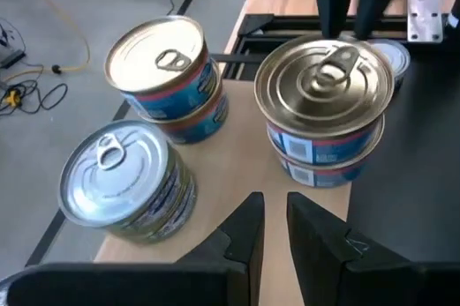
**Question:** How far should the jaws open to grab the single tin?
**Answer:** Approximately 10.2 cm.

**Question:** distance from camera to the single tin?
**Answer:** Estimated at 20.0 cm.

